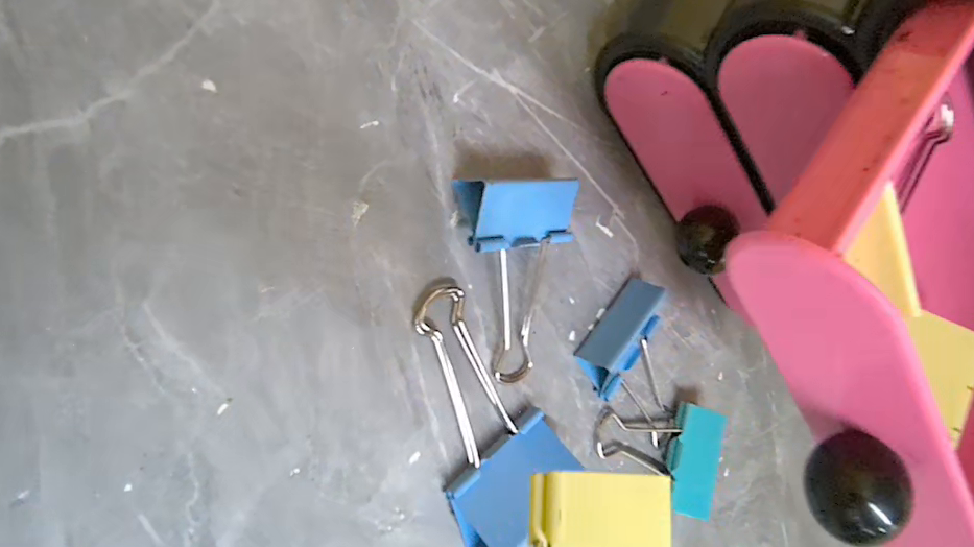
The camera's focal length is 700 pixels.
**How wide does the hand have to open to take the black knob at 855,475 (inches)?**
1.2 inches

